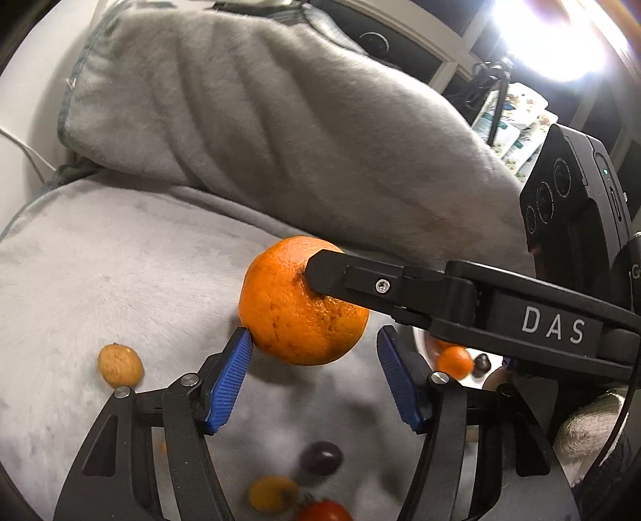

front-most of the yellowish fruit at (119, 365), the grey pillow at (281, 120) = yellowish fruit
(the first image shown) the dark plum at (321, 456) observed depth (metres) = 0.112
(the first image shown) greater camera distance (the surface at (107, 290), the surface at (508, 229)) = surface at (508, 229)
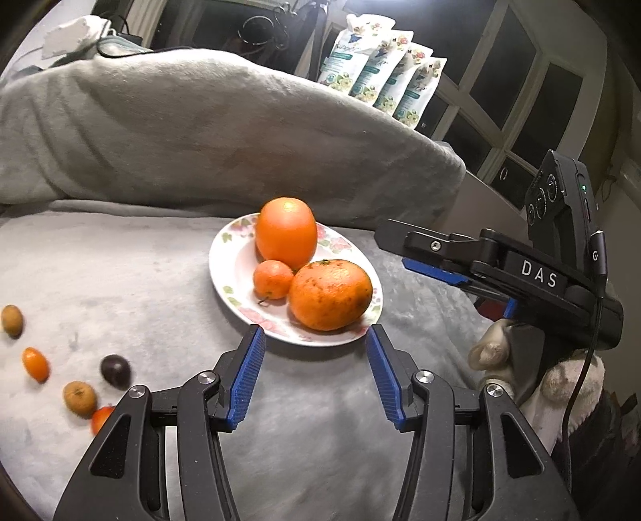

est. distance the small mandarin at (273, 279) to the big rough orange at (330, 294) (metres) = 0.058
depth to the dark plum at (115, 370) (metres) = 0.114
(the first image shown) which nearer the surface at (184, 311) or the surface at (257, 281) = surface at (257, 281)
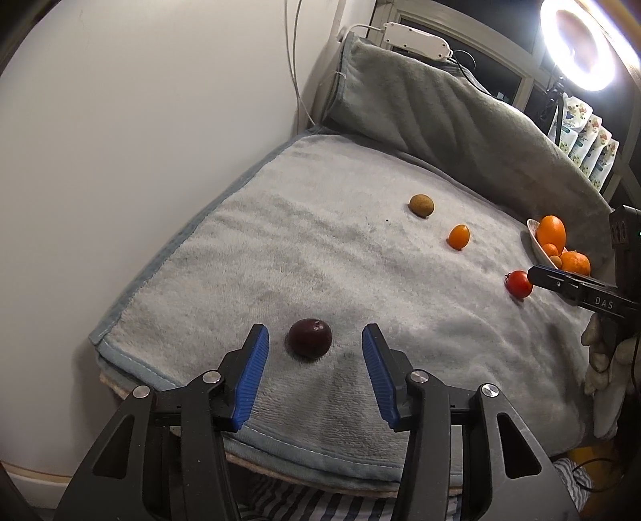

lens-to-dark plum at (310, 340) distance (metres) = 0.124
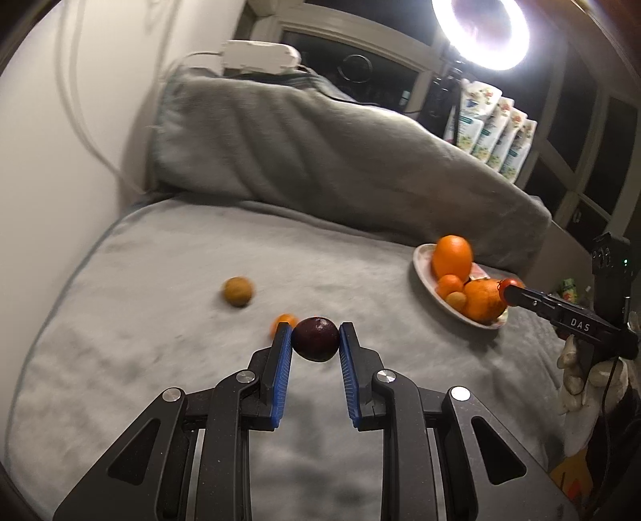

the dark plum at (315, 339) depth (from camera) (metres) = 0.108
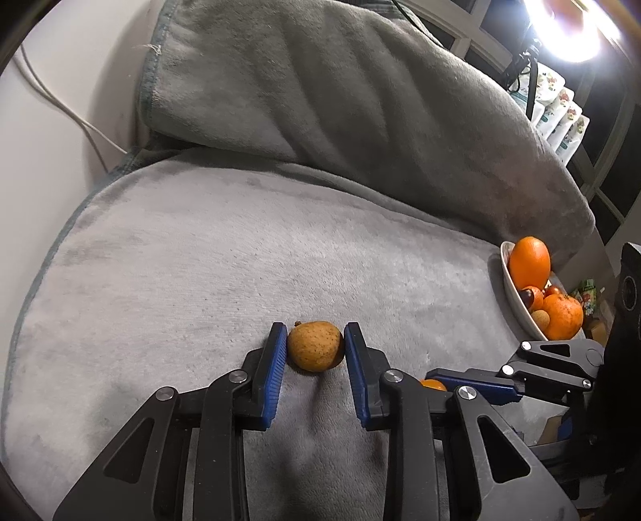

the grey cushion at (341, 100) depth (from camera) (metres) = 0.183
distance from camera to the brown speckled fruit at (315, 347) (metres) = 0.112
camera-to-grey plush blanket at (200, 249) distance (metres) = 0.149
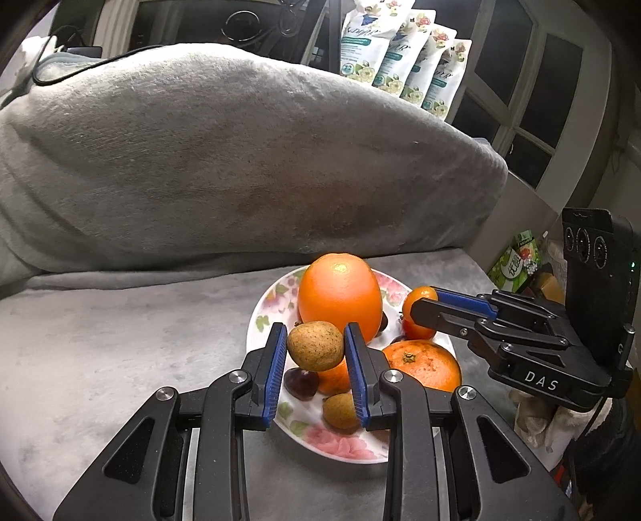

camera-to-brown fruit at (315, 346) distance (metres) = 0.110
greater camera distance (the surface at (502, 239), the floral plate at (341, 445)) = surface at (502, 239)
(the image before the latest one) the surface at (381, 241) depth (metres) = 0.216
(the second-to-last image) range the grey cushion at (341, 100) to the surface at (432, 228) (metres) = 0.176
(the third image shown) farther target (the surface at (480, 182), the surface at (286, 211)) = surface at (480, 182)
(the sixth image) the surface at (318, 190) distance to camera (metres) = 0.203
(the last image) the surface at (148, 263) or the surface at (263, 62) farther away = surface at (148, 263)
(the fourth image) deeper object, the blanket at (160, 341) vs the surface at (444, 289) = surface at (444, 289)
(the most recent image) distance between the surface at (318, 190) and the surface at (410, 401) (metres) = 0.177
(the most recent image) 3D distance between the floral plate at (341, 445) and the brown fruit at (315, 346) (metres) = 0.077
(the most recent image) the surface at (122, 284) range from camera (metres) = 0.183
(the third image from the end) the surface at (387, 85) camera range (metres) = 0.928
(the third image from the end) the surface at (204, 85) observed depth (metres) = 0.249
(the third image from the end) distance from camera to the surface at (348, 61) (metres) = 0.915
